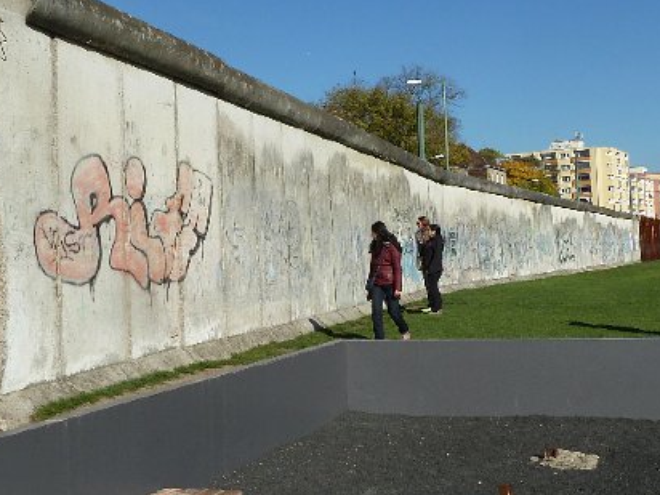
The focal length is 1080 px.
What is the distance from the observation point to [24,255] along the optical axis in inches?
264

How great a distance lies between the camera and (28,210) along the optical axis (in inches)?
266

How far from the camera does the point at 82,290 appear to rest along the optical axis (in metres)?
7.44

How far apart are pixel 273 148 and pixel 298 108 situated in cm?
87

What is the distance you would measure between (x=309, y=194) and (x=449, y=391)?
3.94m

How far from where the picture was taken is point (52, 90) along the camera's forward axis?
7151mm

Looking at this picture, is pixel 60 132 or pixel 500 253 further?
pixel 500 253

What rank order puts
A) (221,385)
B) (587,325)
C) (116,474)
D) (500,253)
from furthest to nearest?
(500,253) → (587,325) → (221,385) → (116,474)

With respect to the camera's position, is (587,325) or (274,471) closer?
(274,471)

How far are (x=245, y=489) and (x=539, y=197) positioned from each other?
27.5 meters

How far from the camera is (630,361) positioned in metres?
10.0

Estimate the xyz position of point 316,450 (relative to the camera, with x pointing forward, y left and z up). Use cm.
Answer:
(889, 11, -166)

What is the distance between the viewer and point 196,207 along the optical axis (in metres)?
9.58

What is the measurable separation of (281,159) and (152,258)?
3.92m

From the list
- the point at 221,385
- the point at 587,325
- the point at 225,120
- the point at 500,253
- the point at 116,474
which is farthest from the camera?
the point at 500,253

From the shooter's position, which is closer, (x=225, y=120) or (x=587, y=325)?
(x=225, y=120)

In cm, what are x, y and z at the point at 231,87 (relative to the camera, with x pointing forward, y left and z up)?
(1031, 95, 155)

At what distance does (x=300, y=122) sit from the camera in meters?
12.9

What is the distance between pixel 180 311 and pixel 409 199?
10799mm

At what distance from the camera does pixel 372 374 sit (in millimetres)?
10558

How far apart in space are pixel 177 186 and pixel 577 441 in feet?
13.2

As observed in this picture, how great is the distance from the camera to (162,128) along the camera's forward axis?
8.89 metres

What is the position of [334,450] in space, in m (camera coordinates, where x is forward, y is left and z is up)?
(8.87, -0.03, -1.66)
